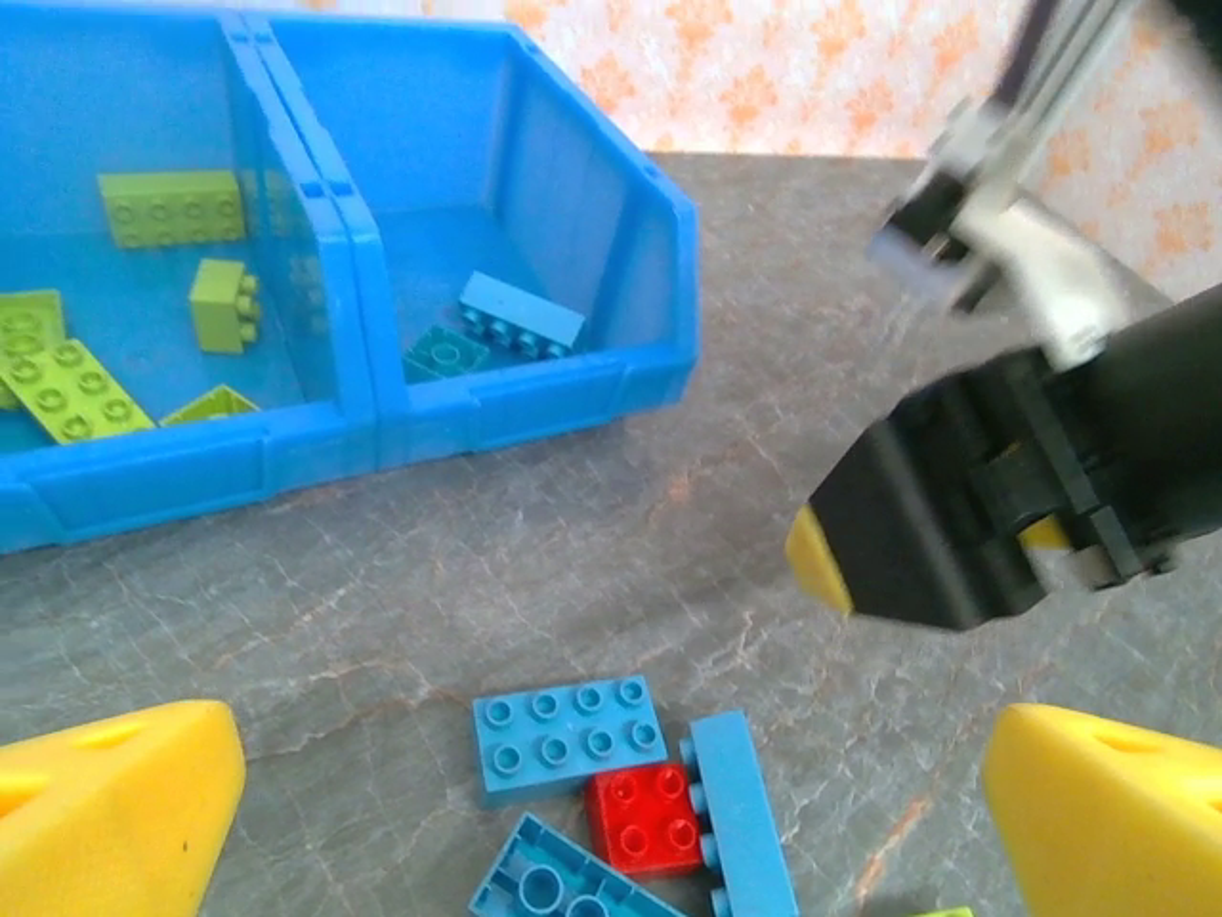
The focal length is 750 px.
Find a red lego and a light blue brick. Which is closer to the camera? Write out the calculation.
Red lego: at (642, 816), depth ≈ 24.4 cm
Light blue brick: at (520, 319), depth ≈ 38.1 cm
Comparison: 24.4 < 38.1
Closer: red lego
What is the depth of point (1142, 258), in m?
0.710
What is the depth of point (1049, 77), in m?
0.756
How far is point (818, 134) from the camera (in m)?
0.717
